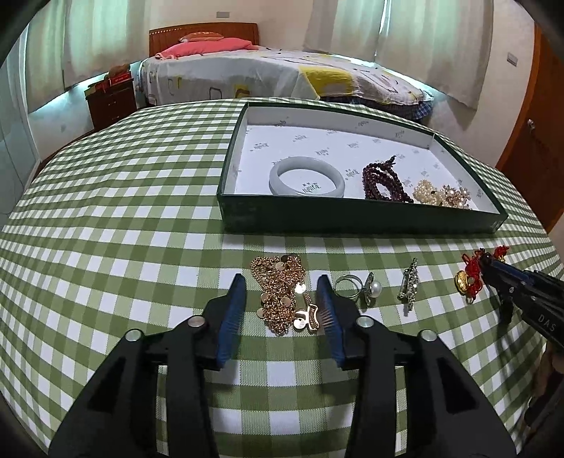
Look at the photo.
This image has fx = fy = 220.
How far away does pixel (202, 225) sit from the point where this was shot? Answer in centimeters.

The camera is 15.8cm from pixel (202, 225).

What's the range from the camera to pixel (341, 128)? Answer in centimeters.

29.8cm, roughly.

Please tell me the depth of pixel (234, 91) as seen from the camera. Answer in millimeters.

Around 614mm.

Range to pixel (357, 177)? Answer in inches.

Somewhere near 8.6in.

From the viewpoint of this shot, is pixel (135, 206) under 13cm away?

No

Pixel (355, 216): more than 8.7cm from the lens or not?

Yes

